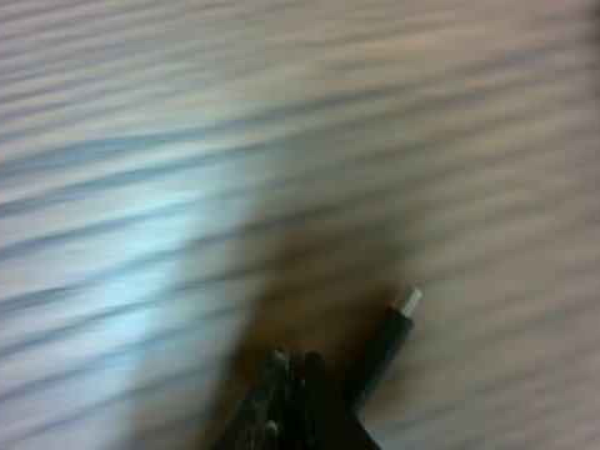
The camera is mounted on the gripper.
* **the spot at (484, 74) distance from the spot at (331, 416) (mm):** 96
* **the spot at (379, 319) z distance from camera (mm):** 103
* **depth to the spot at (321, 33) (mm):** 104
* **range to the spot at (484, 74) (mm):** 110
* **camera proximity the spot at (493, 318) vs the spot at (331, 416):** spot at (331, 416)
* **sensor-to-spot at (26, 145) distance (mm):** 93
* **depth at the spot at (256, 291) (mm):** 99
